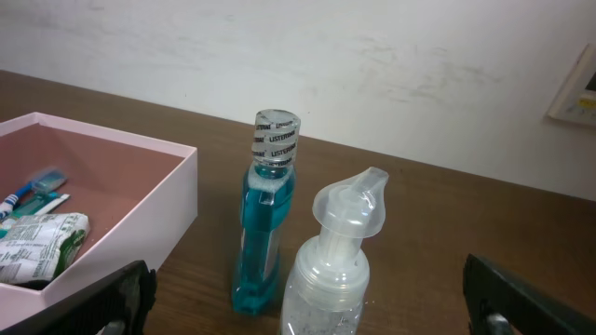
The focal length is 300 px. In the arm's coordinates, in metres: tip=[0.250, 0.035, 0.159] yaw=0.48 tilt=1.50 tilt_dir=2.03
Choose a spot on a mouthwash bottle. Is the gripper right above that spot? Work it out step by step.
Mouthwash bottle: pixel (270, 176)
Going straight down, the gripper lands: below the picture
Offset right in the picture: about -0.012 m
Offset up in the picture: about 0.116 m
Picture right, in the arm's axes = (cos(yaw), sin(yaw)) = (cos(0.48), sin(0.48)) = (0.887, 0.462)
Picture up, in the arm's axes = (-sin(yaw), cos(yaw)) = (-0.462, 0.887)
Move = offset right * picture right + offset up * picture up = -0.012 * (0.887, 0.462) + 0.116 * (-0.462, 0.887) = (-0.064, 0.097) m
Goal = tip + move = (0.250, 0.035) + (-0.064, 0.097) = (0.186, 0.132) m
Length of the move = sqrt((-0.064)^2 + 0.097^2) = 0.116 m
Lined up (within 0.02 m)? 0.116 >= 0.02, so no
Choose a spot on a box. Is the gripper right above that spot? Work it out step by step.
Box: pixel (131, 186)
Going straight down, the gripper lands: below the picture
Offset right in the picture: about -0.175 m
Offset up in the picture: about 0.238 m
Picture right, in the arm's axes = (cos(yaw), sin(yaw)) = (cos(0.48), sin(0.48)) = (0.887, 0.462)
Picture up, in the arm's axes = (-sin(yaw), cos(yaw)) = (-0.462, 0.887)
Move = offset right * picture right + offset up * picture up = -0.175 * (0.887, 0.462) + 0.238 * (-0.462, 0.887) = (-0.265, 0.130) m
Goal = tip + move = (0.250, 0.035) + (-0.265, 0.130) = (-0.015, 0.165) m
Length of the move = sqrt((-0.265)^2 + 0.130^2) = 0.295 m
Lined up (within 0.02 m)? 0.295 >= 0.02, so no
